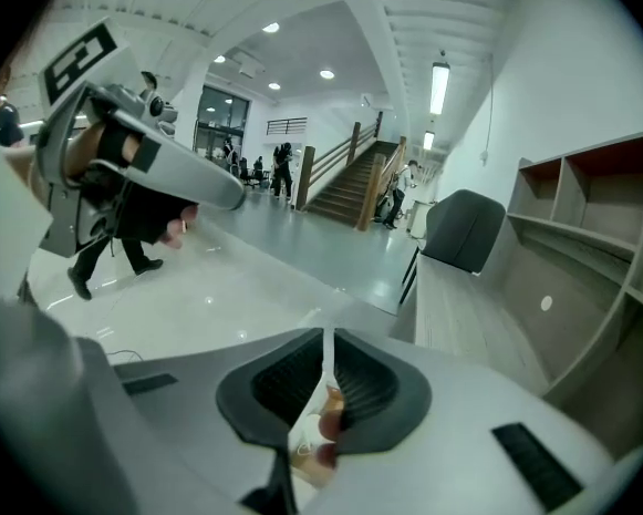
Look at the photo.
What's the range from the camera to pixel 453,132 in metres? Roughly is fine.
Looking through the camera, pixel 453,132 is about 2.5 metres away.

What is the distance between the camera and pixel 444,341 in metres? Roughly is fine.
Pixel 444,341 has a depth from the camera of 0.3 metres.

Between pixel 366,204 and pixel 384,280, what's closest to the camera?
Of pixel 366,204 and pixel 384,280, nearest the camera position is pixel 384,280.

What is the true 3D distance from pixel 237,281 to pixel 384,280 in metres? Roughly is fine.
The segment joining pixel 237,281 and pixel 384,280 has a length of 1.3 metres.

